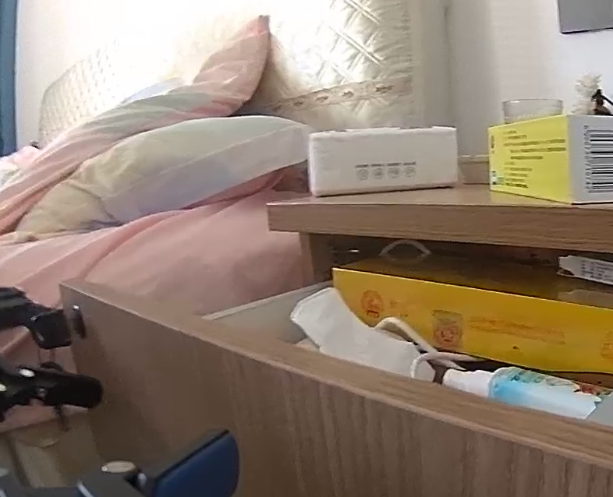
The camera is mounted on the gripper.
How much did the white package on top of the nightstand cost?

I can't tell its price from here.

Give me the direct distance from the yellow carton at pixel (558,156) to the long yellow box at pixel (515,320). (in metres)

Roughly 0.115 m.

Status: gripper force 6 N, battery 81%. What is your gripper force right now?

My gripper force is 6 N.

Estimate the camera's range to the white tissue box at pixel (386,160). (in metres)

Roughly 0.527 m.

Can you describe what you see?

I see an open wooden bedside drawer holding a yellow box, a white cable and other items, with packages on top of the nightstand and a bed with pink bedding beside it.

Is the gap between the camera and the spot at pixel (343,324) smaller than 1 m? Reply YES or NO.

YES.

what depth is the yellow carton at pixel (558,156) at
(in metres)

Roughly 0.320 m.

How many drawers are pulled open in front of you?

One drawer is pulled open.

